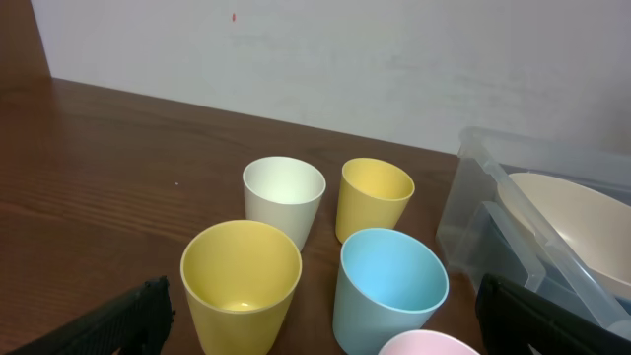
[request] Sweeping your gaze up the frame from its lower edge, which would you notice first, the yellow cup @ x=378, y=185 or the pink cup @ x=410, y=339?
[a] the pink cup
[b] the yellow cup
[reply] [a] the pink cup
[request] Which of the pink cup @ x=410, y=339 or the yellow cup @ x=378, y=185 leaves more empty space between itself and the top of the image?
[a] the yellow cup
[b] the pink cup
[reply] [b] the pink cup
[request] Suppose one were moved onto the camera's line of sight to the other, both keeping their distances. Which of the pink cup @ x=410, y=339 or the yellow cup @ x=378, y=185 would be blocked?
[a] the yellow cup
[b] the pink cup
[reply] [a] the yellow cup
